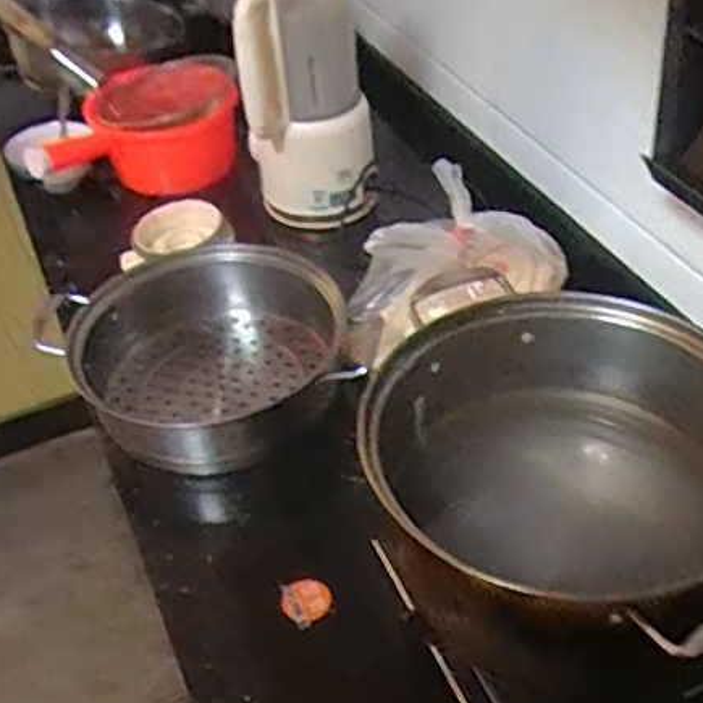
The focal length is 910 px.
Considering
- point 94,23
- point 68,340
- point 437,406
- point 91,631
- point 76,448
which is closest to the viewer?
point 437,406

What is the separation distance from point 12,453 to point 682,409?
61.79 inches

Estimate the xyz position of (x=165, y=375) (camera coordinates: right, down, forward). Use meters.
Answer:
(-0.206, 0.028, 1.021)

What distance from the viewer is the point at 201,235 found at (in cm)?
112.2

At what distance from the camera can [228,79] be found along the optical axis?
1.190 metres

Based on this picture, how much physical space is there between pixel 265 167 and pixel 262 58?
0.168m

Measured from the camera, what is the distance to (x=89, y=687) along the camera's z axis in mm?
1592

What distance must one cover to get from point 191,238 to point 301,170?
6.18 inches

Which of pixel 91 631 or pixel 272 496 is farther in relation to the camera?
pixel 91 631

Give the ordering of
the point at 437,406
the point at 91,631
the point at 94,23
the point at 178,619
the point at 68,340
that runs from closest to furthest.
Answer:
the point at 437,406 → the point at 178,619 → the point at 68,340 → the point at 94,23 → the point at 91,631

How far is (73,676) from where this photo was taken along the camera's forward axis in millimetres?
1596

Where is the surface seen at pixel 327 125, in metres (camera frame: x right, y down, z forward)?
(-0.028, -0.265, 1.089)

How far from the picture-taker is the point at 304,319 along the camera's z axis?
1010 millimetres

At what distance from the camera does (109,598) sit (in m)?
1.645

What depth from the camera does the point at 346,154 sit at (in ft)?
3.630

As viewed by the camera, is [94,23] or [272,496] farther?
[94,23]

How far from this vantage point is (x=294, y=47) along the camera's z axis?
1.034 metres

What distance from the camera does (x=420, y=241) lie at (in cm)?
91.0

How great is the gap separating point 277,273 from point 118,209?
18.58 inches

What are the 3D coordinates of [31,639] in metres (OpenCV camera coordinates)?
(-0.568, 0.512, 1.620)

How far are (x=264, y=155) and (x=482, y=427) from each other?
0.564 metres

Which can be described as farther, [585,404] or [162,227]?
[162,227]

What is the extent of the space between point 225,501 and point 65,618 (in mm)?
880
